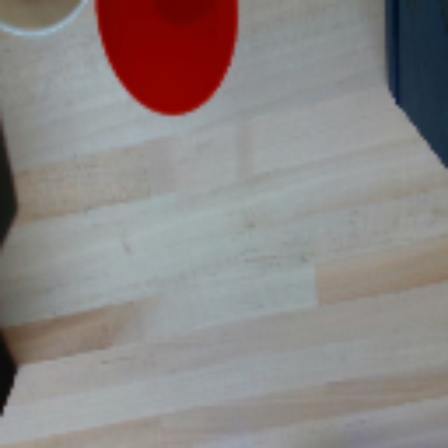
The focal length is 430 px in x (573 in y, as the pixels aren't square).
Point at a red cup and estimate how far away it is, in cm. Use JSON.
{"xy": [169, 50], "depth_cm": 26.5}
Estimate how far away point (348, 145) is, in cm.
33.4
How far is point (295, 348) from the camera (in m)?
0.403
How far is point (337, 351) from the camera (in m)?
0.406
